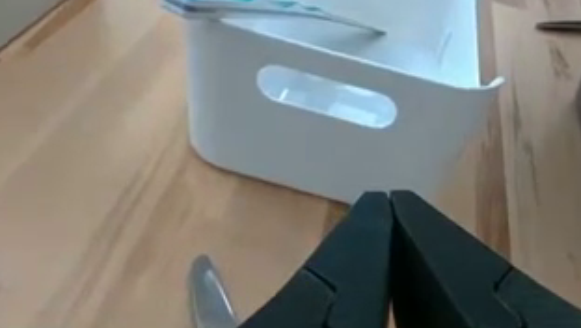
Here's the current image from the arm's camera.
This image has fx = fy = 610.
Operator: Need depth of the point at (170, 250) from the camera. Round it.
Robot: Around 25 cm.
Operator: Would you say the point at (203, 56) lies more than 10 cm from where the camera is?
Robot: Yes.
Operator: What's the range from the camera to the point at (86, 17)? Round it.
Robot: Around 37 cm.
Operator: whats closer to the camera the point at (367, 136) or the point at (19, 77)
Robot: The point at (367, 136).
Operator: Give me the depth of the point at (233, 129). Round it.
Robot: Around 27 cm.
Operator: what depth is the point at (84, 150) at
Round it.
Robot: Around 29 cm.
